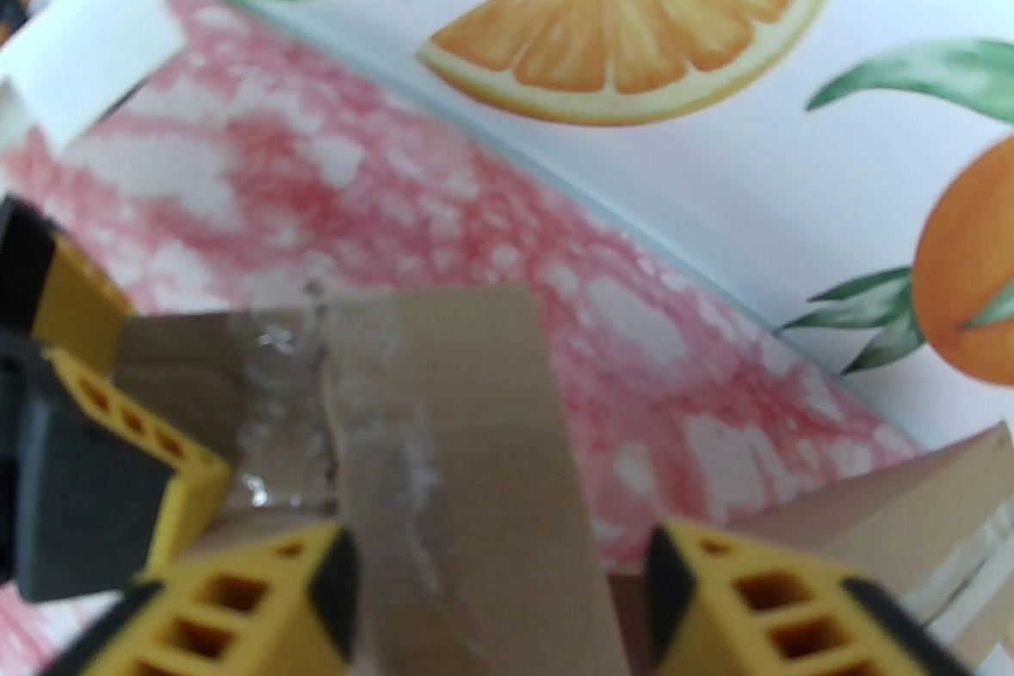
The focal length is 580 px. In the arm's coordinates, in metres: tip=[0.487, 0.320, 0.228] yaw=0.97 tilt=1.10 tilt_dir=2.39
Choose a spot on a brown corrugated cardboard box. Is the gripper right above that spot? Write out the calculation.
Brown corrugated cardboard box: pixel (500, 646)
Where the gripper would land: (458, 575)
Offset right in the picture ~ 0.014 m
Offset up in the picture ~ -0.021 m
Picture right, in the arm's axes = (cos(yaw), sin(yaw)) = (cos(0.97), sin(0.97)) = (0.565, 0.825)
Picture up, in the arm's axes = (-sin(yaw), cos(yaw)) = (-0.825, 0.565)
Move = offset right * picture right + offset up * picture up = 0.014 * (0.565, 0.825) + (-0.021) * (-0.825, 0.565) = (0.025, 0.000) m
Goal = tip + move = (0.487, 0.320) + (0.025, 0.000) = (0.512, 0.320) m
Length of the move = sqrt(0.025**2 + 0.000**2) = 0.025 m
Lined up (within 0.02 m)? 0.025 >= 0.02, so no
